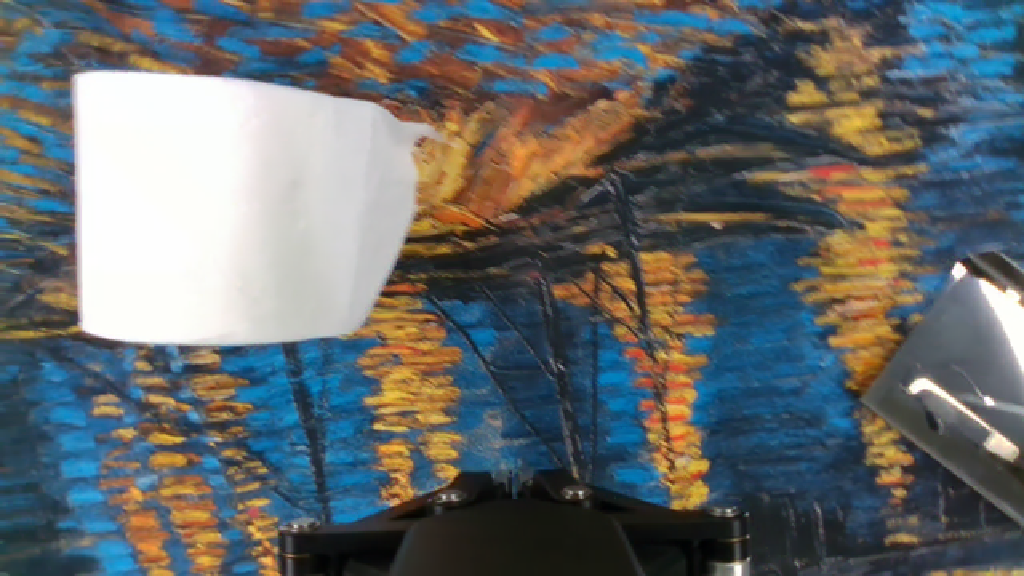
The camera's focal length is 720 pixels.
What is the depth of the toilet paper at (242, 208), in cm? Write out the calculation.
Physical span: about 14.9 cm
Opposite edges: (77, 208), (413, 208)
Apparent span = 413 - 77 = 336 px
Distance = focal length * physical span / apparent span = 720 * 14.9 / 336 = 31.9 cm
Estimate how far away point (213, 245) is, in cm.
29.5
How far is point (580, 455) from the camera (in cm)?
39.8
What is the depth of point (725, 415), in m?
0.391
